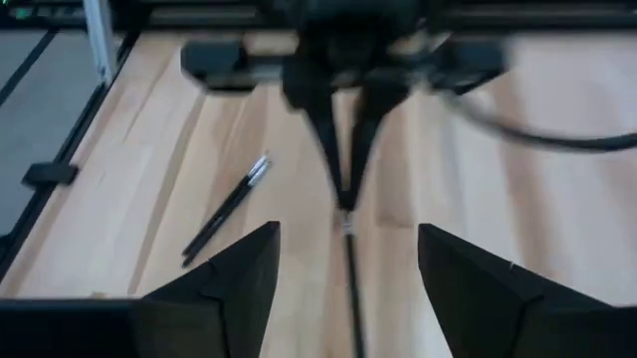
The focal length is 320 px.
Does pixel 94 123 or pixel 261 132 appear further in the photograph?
pixel 94 123

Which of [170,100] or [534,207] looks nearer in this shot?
[534,207]

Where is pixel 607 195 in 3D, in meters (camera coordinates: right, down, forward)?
(0.284, 0.015, 0.315)

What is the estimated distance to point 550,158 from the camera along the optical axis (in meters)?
0.339

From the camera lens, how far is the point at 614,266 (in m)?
0.283

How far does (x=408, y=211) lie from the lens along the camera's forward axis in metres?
0.323

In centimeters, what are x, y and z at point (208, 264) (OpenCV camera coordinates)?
(-2.5, 1.9, 7.4)

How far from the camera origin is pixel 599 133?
1.145 feet

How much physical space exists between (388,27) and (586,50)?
0.393 meters

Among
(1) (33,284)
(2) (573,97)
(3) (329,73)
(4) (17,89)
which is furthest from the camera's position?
(4) (17,89)

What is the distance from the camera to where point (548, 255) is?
29.2cm

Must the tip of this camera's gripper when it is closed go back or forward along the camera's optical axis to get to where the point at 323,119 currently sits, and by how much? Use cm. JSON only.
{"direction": "forward", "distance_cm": 7.6}

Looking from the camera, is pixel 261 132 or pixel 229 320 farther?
pixel 261 132

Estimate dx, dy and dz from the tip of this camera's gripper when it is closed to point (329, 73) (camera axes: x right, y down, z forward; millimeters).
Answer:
(-4, -79, 75)

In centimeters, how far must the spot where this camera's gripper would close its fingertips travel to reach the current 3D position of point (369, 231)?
21.3

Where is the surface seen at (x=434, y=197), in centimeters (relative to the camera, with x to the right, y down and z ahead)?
(11.8, 1.7, 32.8)

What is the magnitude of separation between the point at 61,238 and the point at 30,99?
23.7 cm

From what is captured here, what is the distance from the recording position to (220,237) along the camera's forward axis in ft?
1.065

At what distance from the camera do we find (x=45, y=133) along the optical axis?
16.11 inches

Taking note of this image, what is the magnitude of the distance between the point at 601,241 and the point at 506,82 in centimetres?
20.5

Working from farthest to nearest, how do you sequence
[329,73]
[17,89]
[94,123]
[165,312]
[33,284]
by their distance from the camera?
1. [17,89]
2. [94,123]
3. [33,284]
4. [329,73]
5. [165,312]

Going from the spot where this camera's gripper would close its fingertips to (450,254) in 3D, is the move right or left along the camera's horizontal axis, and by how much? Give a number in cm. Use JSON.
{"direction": "right", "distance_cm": 2.3}

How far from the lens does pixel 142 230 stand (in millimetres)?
335

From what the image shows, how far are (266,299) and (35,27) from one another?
675 millimetres

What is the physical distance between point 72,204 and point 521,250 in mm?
465

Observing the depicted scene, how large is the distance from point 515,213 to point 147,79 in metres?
0.480

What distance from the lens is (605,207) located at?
0.310 metres
